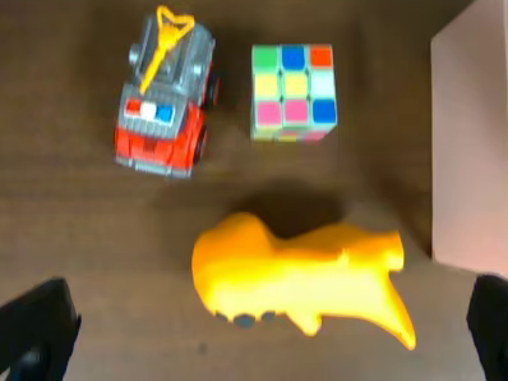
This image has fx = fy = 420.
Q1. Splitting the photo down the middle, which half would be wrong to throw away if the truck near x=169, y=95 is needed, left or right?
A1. left

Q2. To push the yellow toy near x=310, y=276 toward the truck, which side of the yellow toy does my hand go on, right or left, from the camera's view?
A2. right

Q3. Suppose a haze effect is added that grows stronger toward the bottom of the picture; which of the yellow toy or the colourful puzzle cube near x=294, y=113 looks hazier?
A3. the yellow toy

